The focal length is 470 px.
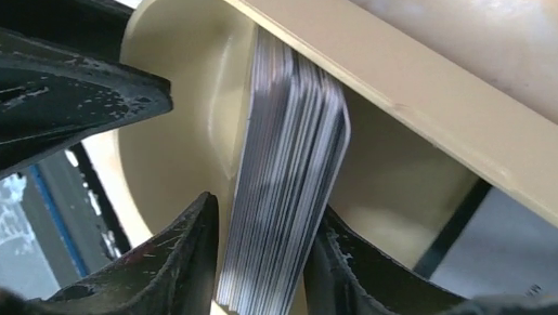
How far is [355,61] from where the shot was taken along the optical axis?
0.100 m

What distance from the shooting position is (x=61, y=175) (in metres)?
0.309

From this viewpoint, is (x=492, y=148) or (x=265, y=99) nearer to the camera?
(x=492, y=148)

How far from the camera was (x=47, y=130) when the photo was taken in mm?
142

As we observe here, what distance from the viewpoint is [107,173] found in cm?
27.1

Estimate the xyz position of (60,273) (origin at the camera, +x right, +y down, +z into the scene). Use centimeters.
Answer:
(-17.0, 9.0, 36.3)

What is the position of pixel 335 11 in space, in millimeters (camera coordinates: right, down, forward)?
(14, -37, 118)

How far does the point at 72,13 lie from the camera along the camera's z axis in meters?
0.136

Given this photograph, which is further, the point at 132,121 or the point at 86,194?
the point at 86,194

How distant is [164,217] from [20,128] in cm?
5.8

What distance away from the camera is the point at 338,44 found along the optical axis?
103 millimetres

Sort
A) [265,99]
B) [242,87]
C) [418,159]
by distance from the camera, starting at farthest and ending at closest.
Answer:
[242,87] → [418,159] → [265,99]

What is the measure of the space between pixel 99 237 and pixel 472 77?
26.5 cm

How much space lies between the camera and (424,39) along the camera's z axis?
0.127 meters

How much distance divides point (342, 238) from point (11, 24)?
0.113 m

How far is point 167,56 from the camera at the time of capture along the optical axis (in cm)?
14.8

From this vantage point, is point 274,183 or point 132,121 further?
point 132,121

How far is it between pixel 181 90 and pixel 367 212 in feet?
0.248

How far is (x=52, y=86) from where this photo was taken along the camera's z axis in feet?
0.418

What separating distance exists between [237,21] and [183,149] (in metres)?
0.054

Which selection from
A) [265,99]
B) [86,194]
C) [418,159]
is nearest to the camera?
[265,99]

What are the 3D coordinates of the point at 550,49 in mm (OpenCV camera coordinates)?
(64, -25, 109)
